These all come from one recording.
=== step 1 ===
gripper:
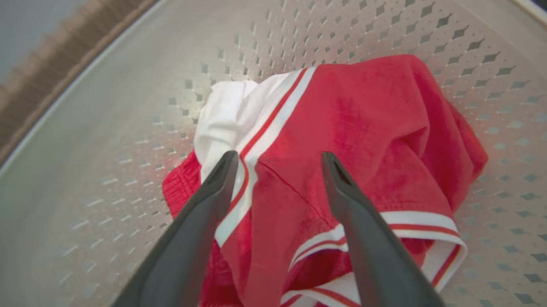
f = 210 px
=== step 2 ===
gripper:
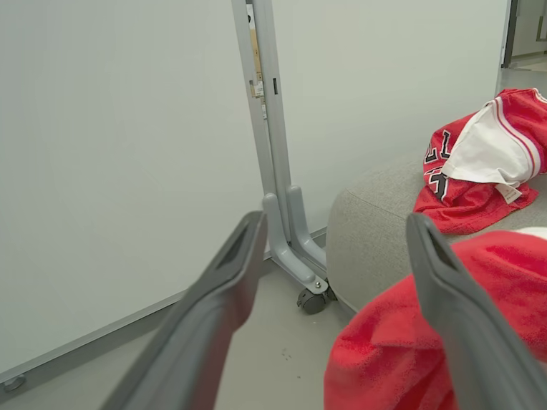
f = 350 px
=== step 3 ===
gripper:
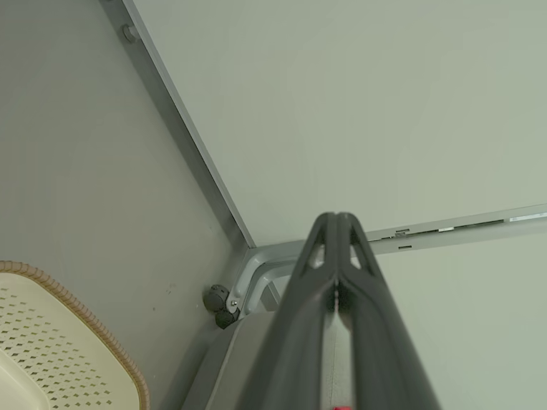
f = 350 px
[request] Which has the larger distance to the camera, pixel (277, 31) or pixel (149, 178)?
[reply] Pixel (149, 178).
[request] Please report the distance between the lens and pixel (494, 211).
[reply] Approximately 0.770 meters.
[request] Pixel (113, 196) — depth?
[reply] Approximately 0.685 meters.
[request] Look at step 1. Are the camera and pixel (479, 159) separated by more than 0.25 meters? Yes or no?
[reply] No.
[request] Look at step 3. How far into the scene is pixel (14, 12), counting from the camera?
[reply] Approximately 0.573 meters.
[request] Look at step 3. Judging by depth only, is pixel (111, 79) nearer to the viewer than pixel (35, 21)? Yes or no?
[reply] No.
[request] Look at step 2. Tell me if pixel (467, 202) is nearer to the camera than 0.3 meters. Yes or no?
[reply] No.
